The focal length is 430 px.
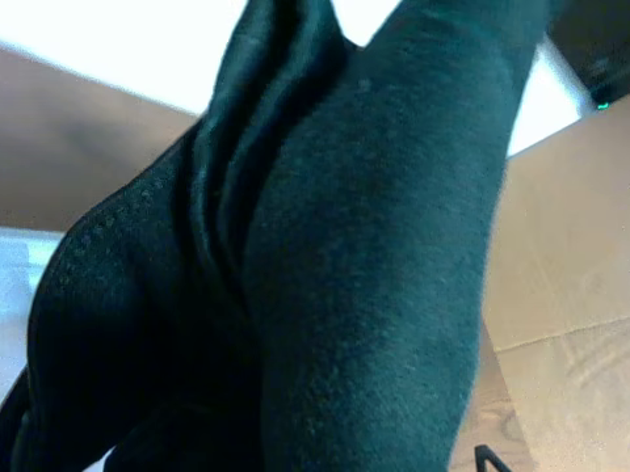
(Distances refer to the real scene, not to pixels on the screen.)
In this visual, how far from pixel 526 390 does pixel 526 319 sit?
159mm

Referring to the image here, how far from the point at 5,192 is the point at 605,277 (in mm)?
1010

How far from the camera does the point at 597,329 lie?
2.864ft

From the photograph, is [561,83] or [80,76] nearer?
[80,76]

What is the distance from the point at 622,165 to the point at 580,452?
60.1 cm

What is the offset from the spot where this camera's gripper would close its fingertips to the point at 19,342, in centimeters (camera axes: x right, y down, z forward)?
(-24.7, 5.6, 25.8)

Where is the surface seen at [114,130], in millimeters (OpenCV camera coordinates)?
(-235, -124, 499)

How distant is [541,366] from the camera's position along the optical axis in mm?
936

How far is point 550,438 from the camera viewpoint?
3.013 feet

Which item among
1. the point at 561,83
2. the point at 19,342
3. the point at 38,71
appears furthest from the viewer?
the point at 561,83

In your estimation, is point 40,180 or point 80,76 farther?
point 80,76

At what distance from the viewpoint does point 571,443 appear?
2.930 ft

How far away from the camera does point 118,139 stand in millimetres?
499

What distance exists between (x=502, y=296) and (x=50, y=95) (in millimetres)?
952

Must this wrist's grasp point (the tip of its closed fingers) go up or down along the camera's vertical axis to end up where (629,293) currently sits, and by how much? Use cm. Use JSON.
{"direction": "down", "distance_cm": 8.0}

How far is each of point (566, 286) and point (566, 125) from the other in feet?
1.131

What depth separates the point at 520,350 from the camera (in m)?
0.965

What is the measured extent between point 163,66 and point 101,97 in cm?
9.1

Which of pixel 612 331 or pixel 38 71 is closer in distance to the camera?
pixel 38 71

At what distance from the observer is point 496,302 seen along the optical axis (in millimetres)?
1004

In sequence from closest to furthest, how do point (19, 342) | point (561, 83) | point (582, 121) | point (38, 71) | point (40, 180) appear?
point (19, 342) → point (40, 180) → point (38, 71) → point (561, 83) → point (582, 121)

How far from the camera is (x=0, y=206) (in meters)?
0.385

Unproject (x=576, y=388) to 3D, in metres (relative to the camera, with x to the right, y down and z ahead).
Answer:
(0.553, 0.324, 0.891)

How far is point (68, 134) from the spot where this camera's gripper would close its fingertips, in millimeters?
472

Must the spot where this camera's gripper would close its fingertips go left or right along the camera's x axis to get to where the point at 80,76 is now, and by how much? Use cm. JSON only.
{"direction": "left", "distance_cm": 27.3}

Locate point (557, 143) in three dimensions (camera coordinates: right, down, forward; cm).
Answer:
(52.0, -19.9, 90.9)

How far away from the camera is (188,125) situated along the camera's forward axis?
0.584 m
